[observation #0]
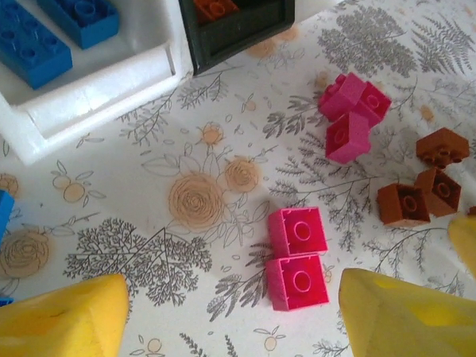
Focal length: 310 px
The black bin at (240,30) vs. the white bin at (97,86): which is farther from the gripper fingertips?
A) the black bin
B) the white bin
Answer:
A)
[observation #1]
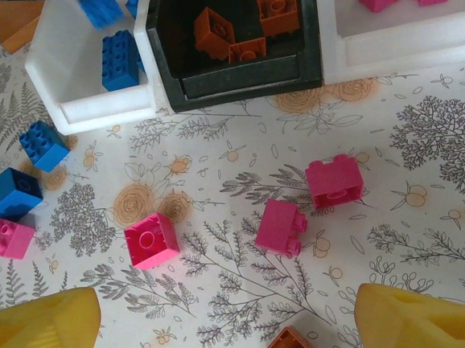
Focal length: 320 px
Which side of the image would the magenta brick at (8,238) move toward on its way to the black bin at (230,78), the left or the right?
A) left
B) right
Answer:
B)
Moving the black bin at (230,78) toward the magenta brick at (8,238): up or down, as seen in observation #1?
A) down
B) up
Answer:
A)
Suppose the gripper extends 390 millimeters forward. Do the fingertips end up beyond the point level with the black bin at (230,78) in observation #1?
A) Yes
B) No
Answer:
A)
